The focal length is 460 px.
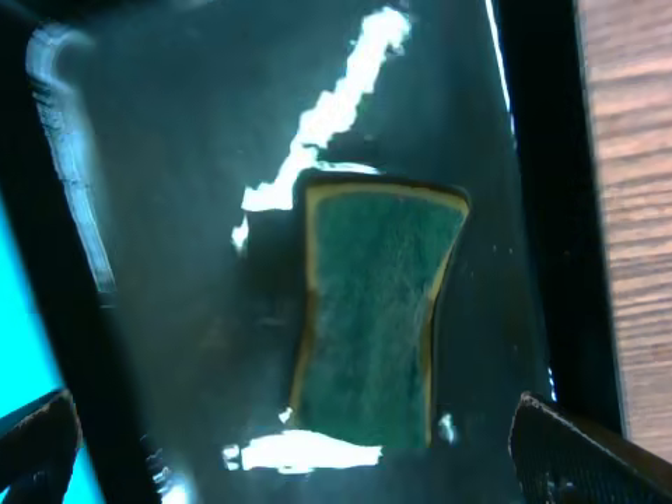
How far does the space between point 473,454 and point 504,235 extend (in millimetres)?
95

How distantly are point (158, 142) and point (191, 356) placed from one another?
0.302 feet

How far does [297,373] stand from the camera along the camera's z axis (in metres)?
0.185

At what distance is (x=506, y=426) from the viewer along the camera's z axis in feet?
0.650

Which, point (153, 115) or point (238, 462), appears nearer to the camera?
point (153, 115)

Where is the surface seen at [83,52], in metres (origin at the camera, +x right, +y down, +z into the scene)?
(-0.099, -0.078, 0.167)

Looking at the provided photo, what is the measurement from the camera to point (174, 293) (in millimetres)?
189

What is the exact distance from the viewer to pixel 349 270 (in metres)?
0.170

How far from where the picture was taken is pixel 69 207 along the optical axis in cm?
18.2

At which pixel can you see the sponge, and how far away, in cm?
(378,315), 17.3 cm

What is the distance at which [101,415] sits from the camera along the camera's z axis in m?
0.196

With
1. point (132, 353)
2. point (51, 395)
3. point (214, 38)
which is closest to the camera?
point (51, 395)

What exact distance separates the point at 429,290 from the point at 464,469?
87 millimetres

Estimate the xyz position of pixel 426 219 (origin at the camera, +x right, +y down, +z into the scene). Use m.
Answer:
(0.032, -0.012, 0.168)

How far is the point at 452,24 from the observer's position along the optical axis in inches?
6.51

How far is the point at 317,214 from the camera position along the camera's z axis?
0.172 metres

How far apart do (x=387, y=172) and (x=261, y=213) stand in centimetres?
5.2
